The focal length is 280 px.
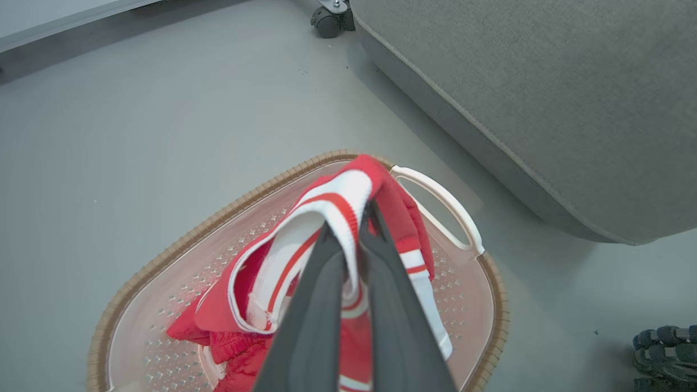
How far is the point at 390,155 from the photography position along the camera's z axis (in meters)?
0.479

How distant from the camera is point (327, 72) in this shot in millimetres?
543

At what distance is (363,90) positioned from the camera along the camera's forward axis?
0.537 metres

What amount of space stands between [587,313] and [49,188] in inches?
32.08

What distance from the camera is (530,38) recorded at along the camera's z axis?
0.273m

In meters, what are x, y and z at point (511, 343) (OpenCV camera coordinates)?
(0.222, 0.202, 0.378)

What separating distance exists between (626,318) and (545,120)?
0.359m

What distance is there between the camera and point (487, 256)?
25.0cm

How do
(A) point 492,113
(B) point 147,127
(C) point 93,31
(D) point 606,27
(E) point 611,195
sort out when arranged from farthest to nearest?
(C) point 93,31 > (B) point 147,127 > (A) point 492,113 > (E) point 611,195 > (D) point 606,27

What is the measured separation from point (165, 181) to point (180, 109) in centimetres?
13.8

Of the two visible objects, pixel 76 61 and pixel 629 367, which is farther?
pixel 76 61

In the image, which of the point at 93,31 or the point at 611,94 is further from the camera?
the point at 93,31

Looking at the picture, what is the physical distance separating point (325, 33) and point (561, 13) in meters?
0.456

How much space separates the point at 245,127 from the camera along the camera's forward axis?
464mm

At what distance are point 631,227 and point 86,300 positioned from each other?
65.4cm

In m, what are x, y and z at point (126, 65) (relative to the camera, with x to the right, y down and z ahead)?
(-0.410, -0.239, 0.484)

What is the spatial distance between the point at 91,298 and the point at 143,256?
0.074 m

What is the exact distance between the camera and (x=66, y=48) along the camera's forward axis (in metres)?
0.480

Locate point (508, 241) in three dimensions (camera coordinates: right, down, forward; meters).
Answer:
(0.255, 0.072, 0.442)

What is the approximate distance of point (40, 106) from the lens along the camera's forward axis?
42.7 centimetres

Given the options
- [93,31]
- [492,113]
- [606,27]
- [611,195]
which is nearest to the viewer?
[606,27]

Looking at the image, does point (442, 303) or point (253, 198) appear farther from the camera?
point (442, 303)

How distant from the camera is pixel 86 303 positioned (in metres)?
0.330
